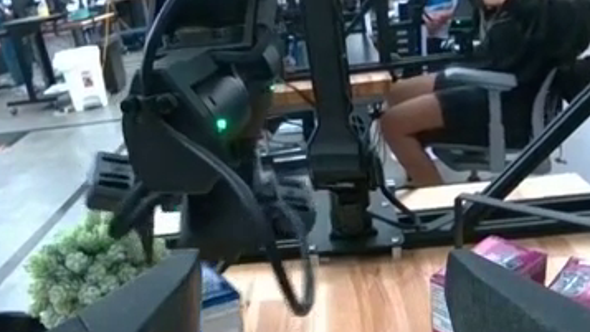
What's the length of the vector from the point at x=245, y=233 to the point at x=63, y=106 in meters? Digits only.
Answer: 5.88
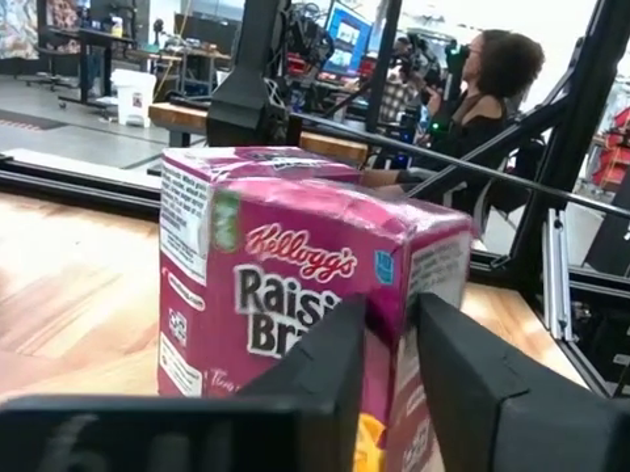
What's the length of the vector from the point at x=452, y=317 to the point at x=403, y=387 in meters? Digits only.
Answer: 0.03
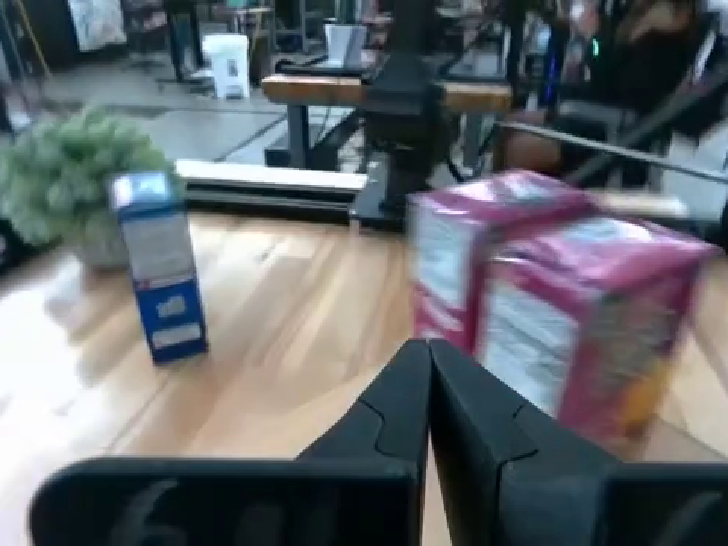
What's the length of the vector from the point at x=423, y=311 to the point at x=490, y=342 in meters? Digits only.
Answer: 0.04
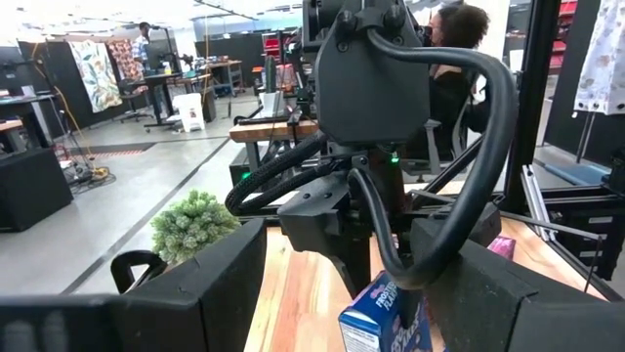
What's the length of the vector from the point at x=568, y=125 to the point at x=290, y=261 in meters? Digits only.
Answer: 3.53
